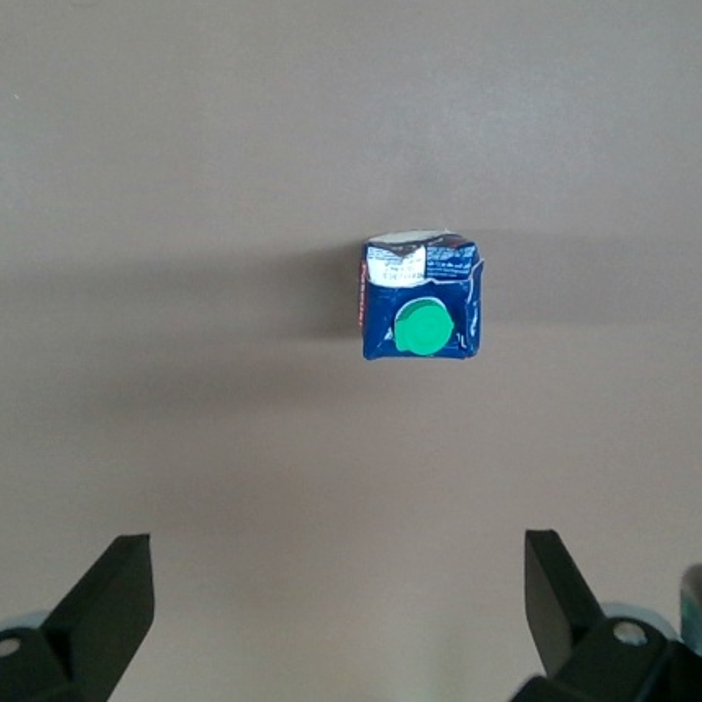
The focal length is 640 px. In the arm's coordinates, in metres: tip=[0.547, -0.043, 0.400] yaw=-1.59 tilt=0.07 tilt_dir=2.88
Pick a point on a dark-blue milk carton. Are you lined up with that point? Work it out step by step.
Dark-blue milk carton: pixel (421, 275)
Where the gripper would land: (364, 345)
Offset right in the image ≈ 0.033 m
Offset up in the image ≈ 0.044 m
Image right, in the arm's axes = (cos(yaw), sin(yaw)) = (cos(-1.59), sin(-1.59)) = (-0.019, -1.000)
Image up, in the arm's axes = (-sin(yaw), cos(yaw)) = (1.000, -0.019)
Move = offset right · image right + offset up · image up = 0.033 · (-0.019, -1.000) + 0.044 · (1.000, -0.019) = (0.043, -0.034) m
Target = tip + move = (0.547, -0.043) + (0.043, -0.034) = (0.590, -0.077) m
Distance to move = √(0.043² + (-0.034)²) = 0.055 m
Lined up (within 0.02 m)? 0.055 ≥ 0.02, so no
